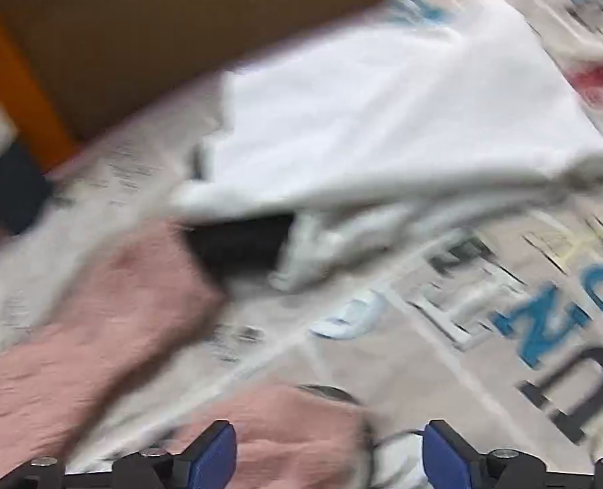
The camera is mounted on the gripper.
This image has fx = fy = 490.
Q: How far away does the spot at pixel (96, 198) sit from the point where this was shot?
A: 37.8 centimetres.
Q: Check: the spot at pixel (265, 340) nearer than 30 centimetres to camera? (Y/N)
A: Y.
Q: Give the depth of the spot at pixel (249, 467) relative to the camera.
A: 18.5 centimetres.
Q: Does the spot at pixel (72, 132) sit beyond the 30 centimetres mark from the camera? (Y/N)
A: Y.
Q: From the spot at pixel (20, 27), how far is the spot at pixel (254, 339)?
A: 37.4 centimetres.
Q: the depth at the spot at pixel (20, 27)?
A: 38.0 centimetres.
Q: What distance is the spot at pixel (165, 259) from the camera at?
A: 25.4 centimetres.
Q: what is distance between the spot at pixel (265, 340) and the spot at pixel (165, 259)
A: 6.8 centimetres.
